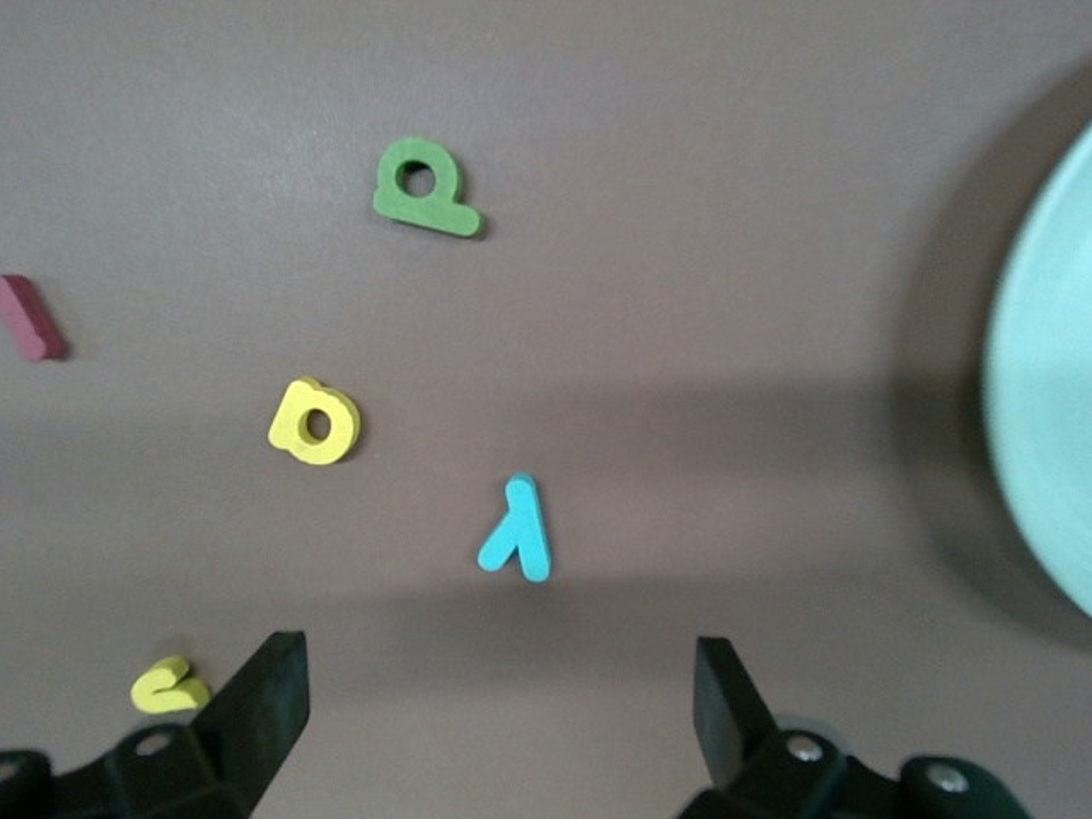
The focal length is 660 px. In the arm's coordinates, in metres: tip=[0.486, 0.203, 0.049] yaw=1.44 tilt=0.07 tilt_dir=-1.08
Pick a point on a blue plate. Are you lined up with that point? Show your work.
Blue plate: at (1041, 331)
Where the gripper would land: (524, 570)
Gap right in the picture ~ 0.152 m
Gap up in the picture ~ 0.076 m
Picture right, in the arm's axes = (cos(yaw), sin(yaw)) = (cos(1.44), sin(1.44)) = (0.130, 0.991)
Picture up, in the arm's axes = (-sin(yaw), cos(yaw)) = (-0.991, 0.130)
Move = gap right * picture right + gap up * picture up = 0.152 * (0.130, 0.991) + 0.076 * (-0.991, 0.130) = (-0.056, 0.161) m
Goal = tip + move = (0.486, 0.203) + (-0.056, 0.161) = (0.430, 0.364) m
Length of the move = sqrt((-0.056)**2 + 0.161**2) = 0.170 m
Lined up (within 0.02 m)? 0.170 >= 0.02, so no
